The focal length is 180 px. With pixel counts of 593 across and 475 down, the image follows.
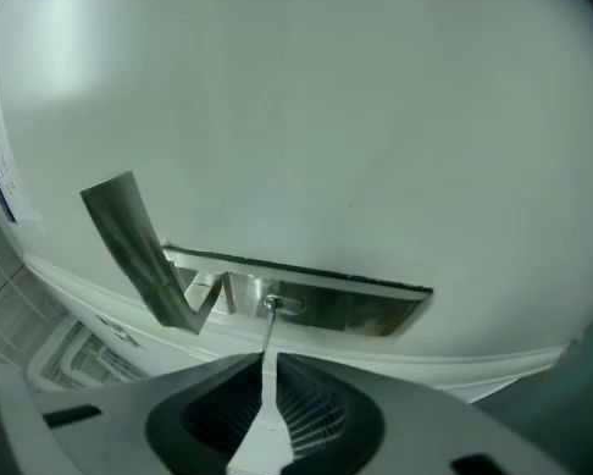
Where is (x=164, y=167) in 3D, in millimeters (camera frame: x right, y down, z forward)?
(-92, -54, 110)

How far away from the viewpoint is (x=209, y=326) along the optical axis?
0.227 metres

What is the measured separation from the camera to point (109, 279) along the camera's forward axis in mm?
204

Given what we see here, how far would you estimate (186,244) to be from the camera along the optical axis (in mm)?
148

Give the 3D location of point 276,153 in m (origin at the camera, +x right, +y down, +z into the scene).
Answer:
(-0.011, -0.049, 0.104)

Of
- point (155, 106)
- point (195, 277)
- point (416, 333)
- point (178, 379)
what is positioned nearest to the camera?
point (178, 379)

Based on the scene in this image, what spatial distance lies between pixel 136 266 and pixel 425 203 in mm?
173

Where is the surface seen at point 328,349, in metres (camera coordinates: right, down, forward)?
(0.048, 0.149, 0.222)

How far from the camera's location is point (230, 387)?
0.200 ft

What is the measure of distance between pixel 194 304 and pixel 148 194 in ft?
0.330

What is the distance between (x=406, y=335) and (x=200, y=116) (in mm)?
278

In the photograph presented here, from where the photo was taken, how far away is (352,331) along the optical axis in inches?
6.70

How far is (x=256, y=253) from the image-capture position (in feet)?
0.473

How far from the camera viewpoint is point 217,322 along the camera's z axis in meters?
0.215

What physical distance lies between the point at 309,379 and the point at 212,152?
13.6 cm

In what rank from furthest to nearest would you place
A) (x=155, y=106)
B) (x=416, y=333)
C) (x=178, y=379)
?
1. (x=416, y=333)
2. (x=155, y=106)
3. (x=178, y=379)

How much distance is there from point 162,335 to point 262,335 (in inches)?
8.06

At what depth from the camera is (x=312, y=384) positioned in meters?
0.065

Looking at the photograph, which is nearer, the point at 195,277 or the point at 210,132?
the point at 210,132

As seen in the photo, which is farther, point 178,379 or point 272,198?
point 272,198

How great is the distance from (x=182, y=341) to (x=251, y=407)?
9.99 inches

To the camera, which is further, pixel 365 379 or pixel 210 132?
pixel 210 132

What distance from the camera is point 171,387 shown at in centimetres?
4.5
